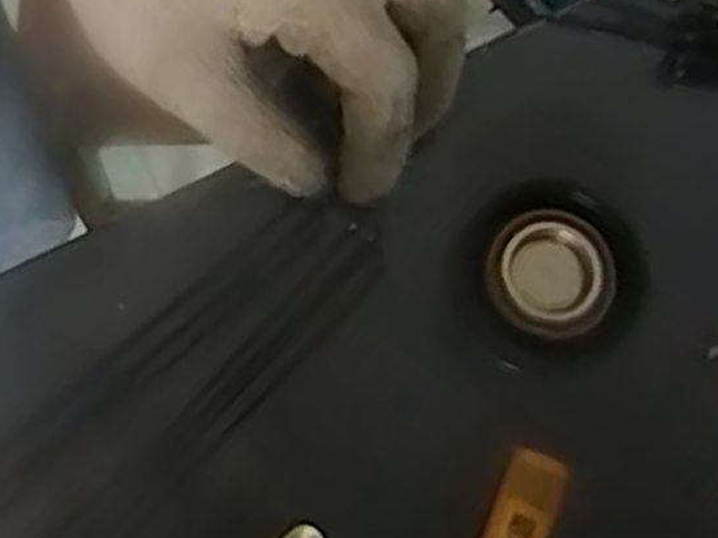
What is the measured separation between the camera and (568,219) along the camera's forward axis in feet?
1.191

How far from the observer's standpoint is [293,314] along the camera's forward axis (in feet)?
1.234

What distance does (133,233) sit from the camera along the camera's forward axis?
0.377m

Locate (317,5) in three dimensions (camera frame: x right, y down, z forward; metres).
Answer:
(-0.014, -0.085, 0.325)

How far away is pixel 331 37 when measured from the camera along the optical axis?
32.9 centimetres

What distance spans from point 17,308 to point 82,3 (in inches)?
4.50

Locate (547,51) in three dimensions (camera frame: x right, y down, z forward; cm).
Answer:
(7.4, -8.7, 41.0)

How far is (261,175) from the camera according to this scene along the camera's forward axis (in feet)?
1.188

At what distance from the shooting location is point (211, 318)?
0.376 m

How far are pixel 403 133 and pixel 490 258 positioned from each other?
0.052 meters

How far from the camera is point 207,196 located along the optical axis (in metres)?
0.378

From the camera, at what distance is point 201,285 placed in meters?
0.377

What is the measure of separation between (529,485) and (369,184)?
0.375 ft

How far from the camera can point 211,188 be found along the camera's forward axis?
378mm

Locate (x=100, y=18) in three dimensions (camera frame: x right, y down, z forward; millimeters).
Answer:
(-88, -86, 338)
